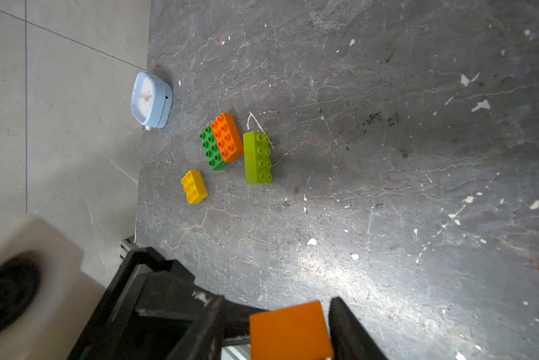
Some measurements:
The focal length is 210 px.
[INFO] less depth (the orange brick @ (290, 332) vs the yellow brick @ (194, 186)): the orange brick
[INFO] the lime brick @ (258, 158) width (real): 3.5 cm
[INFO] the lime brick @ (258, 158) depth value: 27.1 cm
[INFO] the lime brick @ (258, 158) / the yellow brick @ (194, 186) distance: 15.3 cm
